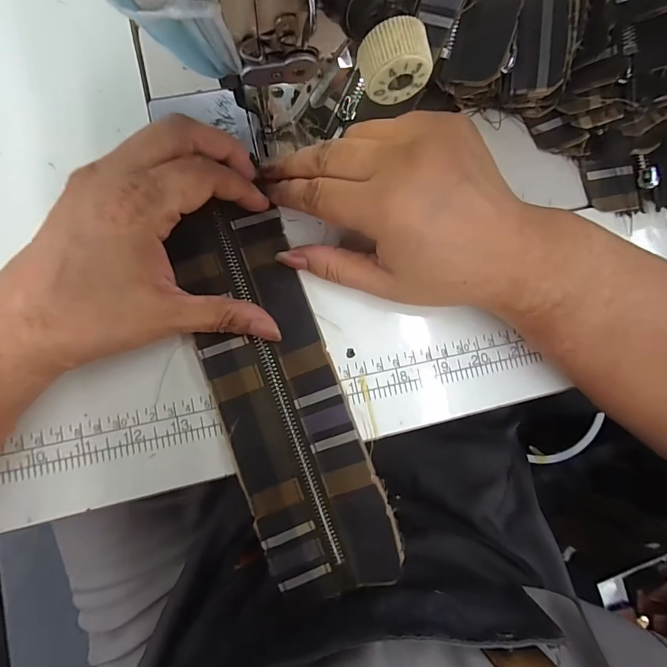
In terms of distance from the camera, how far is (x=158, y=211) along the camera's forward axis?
6.34 inches

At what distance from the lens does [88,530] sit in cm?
32.1

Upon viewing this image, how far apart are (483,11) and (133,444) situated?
1.025ft

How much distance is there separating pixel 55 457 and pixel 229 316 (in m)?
0.121

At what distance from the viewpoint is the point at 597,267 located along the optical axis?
181mm

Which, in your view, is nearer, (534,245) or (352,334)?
(534,245)

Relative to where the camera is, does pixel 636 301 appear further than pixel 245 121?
No

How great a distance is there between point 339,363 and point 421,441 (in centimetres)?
22.6

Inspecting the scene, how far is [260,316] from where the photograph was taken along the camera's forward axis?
20.2 centimetres

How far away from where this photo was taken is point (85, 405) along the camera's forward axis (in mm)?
206

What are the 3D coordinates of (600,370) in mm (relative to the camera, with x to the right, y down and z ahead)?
(137, 19, 194)

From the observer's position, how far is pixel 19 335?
154mm

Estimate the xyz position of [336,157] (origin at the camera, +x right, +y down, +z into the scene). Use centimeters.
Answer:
(0.1, -8.7, 18.3)

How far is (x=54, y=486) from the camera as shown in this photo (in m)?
0.203

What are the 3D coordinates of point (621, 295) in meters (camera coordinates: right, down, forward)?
(0.139, -0.019, 0.181)

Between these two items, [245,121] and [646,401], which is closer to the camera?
[646,401]

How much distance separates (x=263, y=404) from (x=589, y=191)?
0.242 m

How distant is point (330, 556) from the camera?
0.214 metres

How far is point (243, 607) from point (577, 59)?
0.422 metres

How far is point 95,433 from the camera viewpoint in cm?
20.6

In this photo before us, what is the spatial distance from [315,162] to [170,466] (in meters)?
0.178

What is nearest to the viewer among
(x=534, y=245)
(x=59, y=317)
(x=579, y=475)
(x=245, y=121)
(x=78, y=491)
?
(x=59, y=317)

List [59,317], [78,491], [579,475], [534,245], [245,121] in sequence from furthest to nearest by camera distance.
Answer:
[579,475]
[245,121]
[78,491]
[534,245]
[59,317]
